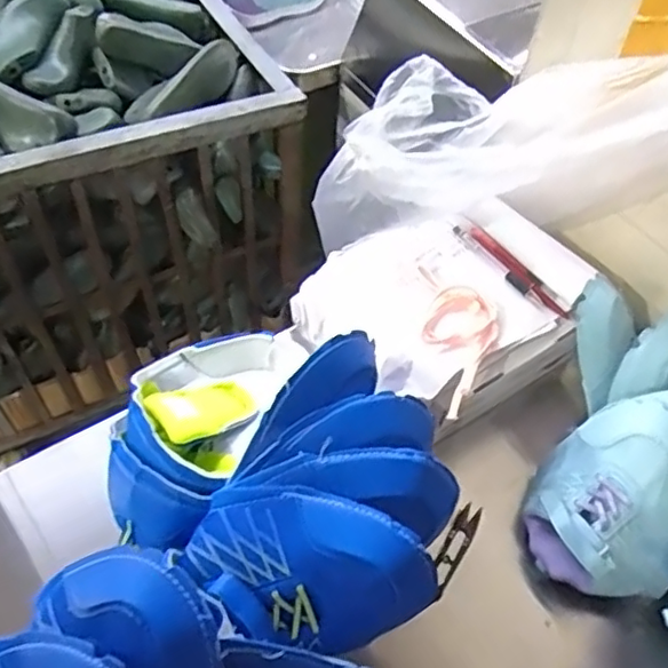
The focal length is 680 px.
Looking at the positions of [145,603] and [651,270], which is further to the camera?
[651,270]

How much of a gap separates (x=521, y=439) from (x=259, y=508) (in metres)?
0.43

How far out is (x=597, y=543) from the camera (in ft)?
1.95

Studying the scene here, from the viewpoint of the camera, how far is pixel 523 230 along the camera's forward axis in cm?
73.4

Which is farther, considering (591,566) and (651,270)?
(651,270)

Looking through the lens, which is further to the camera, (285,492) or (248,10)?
(248,10)

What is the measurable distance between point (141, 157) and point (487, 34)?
0.73 metres

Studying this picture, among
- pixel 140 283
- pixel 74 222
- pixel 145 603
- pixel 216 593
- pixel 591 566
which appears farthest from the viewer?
pixel 140 283

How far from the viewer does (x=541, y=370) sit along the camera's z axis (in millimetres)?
736

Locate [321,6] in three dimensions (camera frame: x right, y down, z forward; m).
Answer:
(-0.023, -0.640, 1.322)

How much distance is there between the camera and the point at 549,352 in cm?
70.9

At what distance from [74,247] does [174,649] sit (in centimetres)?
82.4

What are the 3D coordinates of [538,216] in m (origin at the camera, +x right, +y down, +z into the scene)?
(0.221, -0.127, 0.733)

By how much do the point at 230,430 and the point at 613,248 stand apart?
47.6 cm

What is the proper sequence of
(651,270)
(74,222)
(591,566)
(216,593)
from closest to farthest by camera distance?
(216,593), (591,566), (651,270), (74,222)

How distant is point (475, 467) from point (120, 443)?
375 mm

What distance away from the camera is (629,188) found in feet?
2.09

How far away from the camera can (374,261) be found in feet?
2.43

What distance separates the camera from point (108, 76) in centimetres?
108.8

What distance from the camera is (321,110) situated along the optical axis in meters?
1.29

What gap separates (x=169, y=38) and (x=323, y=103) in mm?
295

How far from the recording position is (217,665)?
0.44 metres

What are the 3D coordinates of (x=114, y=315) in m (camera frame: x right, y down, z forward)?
(-0.409, -0.035, 1.264)
